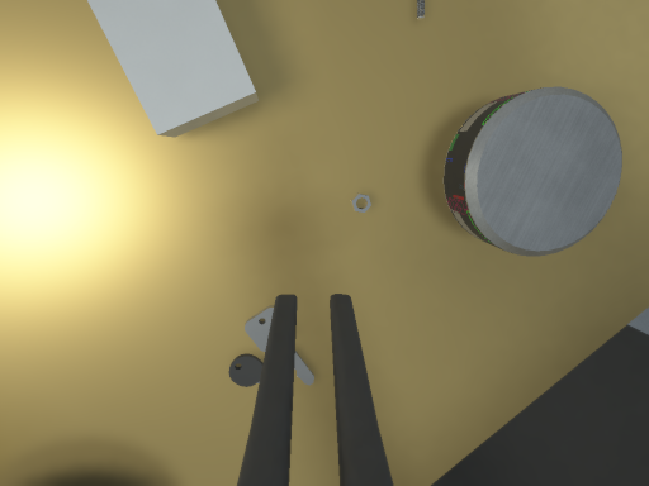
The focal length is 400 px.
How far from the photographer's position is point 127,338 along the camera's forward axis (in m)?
0.23

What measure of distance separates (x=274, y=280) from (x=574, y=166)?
0.550 feet

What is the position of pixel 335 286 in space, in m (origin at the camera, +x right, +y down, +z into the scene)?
(0.006, 0.026, 0.236)

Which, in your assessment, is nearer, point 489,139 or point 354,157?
point 489,139

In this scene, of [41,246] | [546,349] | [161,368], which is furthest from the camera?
[546,349]

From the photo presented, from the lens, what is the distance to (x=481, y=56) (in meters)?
0.22

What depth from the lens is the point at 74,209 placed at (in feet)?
0.69

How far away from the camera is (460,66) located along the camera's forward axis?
21.6 cm

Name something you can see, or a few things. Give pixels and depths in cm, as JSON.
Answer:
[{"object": "nut", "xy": [366, 203], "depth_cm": 22.3}, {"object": "key", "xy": [260, 339], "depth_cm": 23.4}, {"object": "can", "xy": [534, 170], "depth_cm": 19.8}]

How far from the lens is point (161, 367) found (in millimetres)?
235

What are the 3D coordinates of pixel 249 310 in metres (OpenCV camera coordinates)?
(-0.044, 0.039, 0.233)

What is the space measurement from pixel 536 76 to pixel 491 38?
34 mm

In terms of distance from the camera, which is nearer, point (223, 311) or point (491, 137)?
point (491, 137)

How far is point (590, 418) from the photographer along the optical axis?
567mm

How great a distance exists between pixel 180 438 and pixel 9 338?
0.11 metres

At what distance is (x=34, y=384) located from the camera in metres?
0.23

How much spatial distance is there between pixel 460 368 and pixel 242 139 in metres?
0.20

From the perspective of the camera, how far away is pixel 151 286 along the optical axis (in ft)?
0.73
